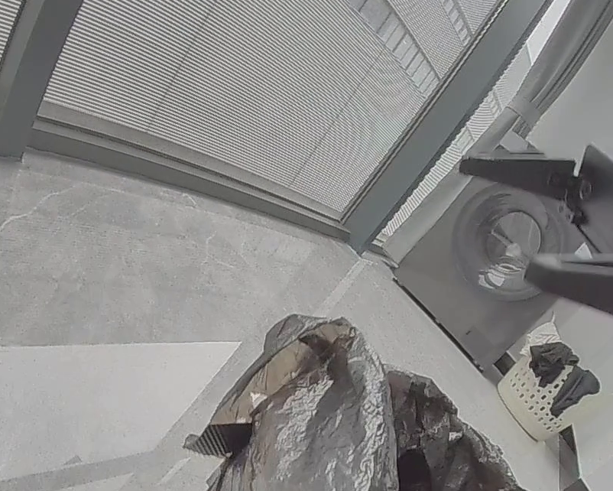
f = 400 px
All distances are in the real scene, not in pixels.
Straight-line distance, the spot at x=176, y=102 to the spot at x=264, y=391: nine hundred ninety-seven millimetres.
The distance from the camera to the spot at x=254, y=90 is one thousand one hundred twenty-six millimetres.
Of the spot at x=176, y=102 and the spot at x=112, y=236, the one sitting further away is the spot at x=176, y=102.
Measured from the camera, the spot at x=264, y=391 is one hundred forty-four millimetres away.
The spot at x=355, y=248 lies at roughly one thousand eight hundred twenty-one millimetres from the camera.
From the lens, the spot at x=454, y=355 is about one thousand five hundred eighteen millimetres away.
